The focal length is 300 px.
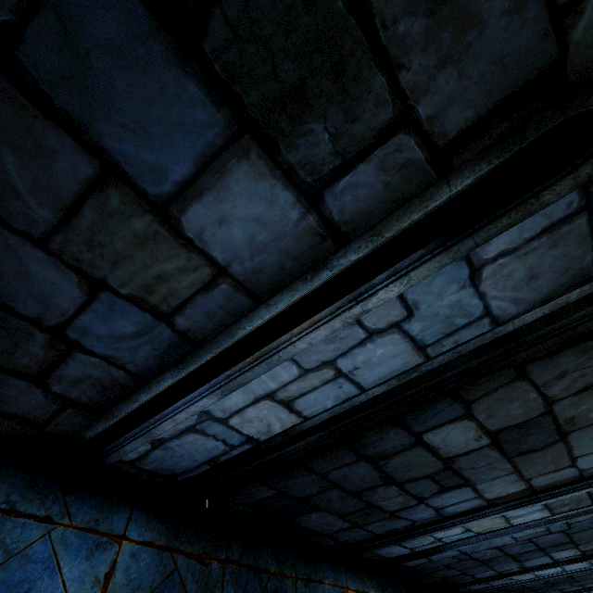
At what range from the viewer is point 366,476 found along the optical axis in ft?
8.76

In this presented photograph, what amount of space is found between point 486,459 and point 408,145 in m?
2.80

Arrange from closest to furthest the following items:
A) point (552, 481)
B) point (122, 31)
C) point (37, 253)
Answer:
point (122, 31) → point (37, 253) → point (552, 481)

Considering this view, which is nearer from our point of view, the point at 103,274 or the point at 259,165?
the point at 259,165

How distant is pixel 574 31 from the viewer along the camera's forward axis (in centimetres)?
90

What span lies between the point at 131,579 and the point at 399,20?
138 inches

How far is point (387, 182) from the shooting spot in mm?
1136

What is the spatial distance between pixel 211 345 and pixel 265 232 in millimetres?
703

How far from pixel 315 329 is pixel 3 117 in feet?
4.64

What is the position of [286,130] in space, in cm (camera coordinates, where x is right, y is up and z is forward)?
(-3, 57, 101)

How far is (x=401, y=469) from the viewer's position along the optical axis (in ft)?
8.62

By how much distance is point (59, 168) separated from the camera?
1.04m

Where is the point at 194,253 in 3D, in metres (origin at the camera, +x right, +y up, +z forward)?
(-0.44, 0.18, 1.27)

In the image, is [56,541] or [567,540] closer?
[56,541]

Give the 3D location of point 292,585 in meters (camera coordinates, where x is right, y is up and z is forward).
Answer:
(-0.05, -3.15, 3.24)

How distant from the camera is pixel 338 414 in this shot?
2.24 meters

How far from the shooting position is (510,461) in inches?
104

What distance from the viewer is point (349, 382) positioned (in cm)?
185

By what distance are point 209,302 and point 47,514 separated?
202 centimetres

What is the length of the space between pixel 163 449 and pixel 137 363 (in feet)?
3.14

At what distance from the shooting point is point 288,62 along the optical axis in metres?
0.90

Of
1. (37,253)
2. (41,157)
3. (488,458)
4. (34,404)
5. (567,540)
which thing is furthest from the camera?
(567,540)

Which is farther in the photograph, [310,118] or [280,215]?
[280,215]
